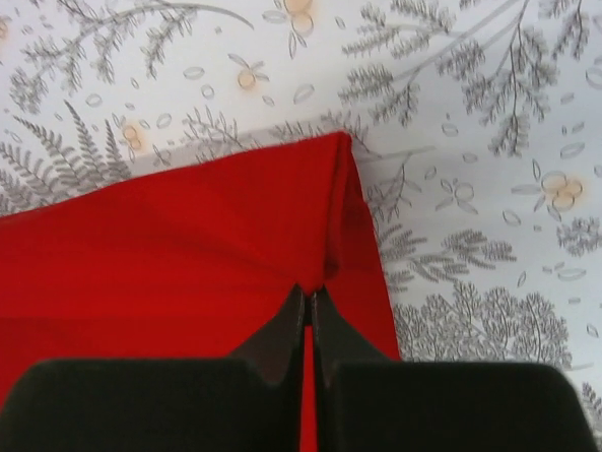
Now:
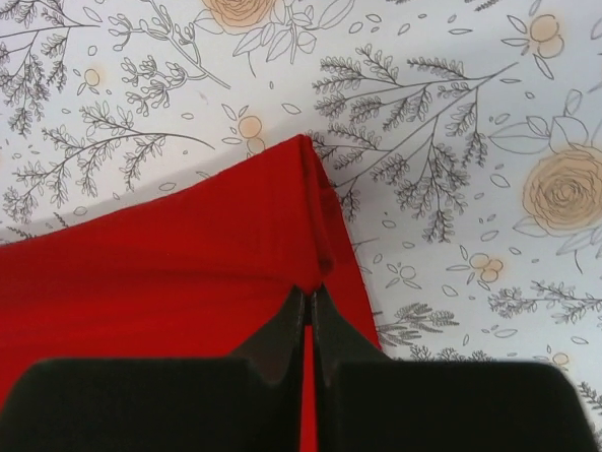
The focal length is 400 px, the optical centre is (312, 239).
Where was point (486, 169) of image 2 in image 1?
[583, 62]
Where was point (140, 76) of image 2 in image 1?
out of view
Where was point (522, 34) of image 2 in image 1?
out of view
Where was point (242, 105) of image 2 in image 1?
out of view
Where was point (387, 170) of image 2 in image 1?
[457, 60]
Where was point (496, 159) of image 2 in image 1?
[598, 50]
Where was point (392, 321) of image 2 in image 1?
[437, 251]
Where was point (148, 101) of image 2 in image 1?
out of view
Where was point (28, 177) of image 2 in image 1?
[39, 57]
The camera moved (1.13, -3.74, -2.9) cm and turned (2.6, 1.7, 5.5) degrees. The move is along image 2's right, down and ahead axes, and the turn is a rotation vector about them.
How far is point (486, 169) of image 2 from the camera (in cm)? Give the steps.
Same point in image 1: (583, 62)
Lens distortion: small
Corrected for the turn = (583, 62) rotated by (-2.6, -1.7, -5.5) degrees = (544, 63)
Disparity in y = 63 - 169 = -106 px
Pixels from centre = 63 - 239 = -176 px
Depth = (focal length × move down - pixels from centre × move ahead) / disparity = (400 × (-3.74) - (-176) × (-2.9)) / (-106) = (-1496 - 510.4) / (-106) = -2006.4 / (-106) = 18.9 cm
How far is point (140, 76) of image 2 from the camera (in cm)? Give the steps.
Same point in image 1: out of view, so can't triangulate
Depth ≈ 21.0 cm
